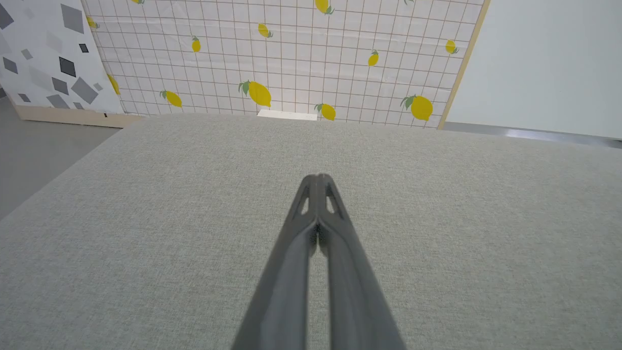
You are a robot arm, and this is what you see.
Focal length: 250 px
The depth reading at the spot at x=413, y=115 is 90.7 centimeters.
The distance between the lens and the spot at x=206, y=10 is 73.8 centimeters.
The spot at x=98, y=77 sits 90.1 centimeters from the camera.
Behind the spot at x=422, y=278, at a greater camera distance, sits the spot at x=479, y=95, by 82.3 centimeters.
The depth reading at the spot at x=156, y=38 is 80.0 centimeters.
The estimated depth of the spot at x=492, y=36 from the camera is 87.8 centimeters.
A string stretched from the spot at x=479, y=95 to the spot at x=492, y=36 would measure 23.1 centimeters.
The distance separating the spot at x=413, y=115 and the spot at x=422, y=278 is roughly 82.5 centimeters.
